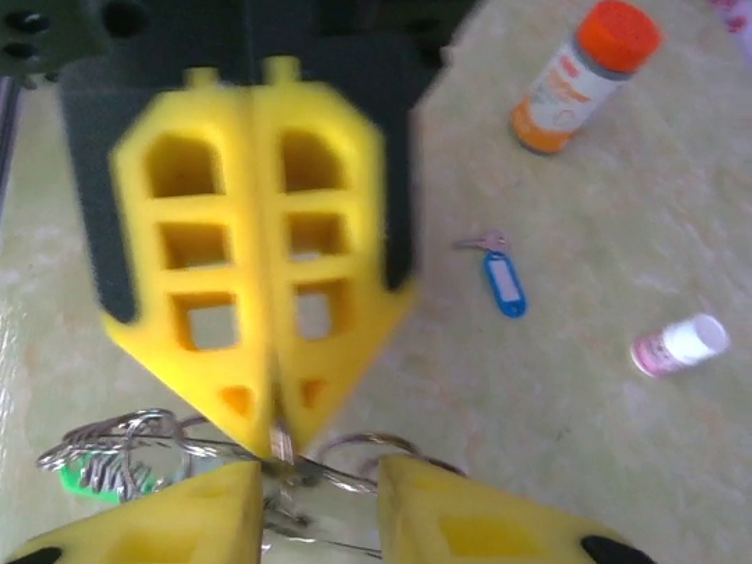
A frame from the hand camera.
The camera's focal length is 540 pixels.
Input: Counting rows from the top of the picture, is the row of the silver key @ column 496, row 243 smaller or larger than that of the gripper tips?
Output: smaller
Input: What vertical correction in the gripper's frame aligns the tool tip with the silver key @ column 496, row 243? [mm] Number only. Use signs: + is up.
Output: -71
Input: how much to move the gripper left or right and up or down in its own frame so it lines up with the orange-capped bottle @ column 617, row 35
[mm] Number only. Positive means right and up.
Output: +200, +66
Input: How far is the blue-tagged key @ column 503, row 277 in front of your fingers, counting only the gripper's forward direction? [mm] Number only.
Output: 267
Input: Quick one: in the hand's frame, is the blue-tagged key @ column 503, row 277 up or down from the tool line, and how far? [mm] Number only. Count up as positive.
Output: -87
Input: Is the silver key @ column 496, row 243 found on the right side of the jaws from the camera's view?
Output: yep
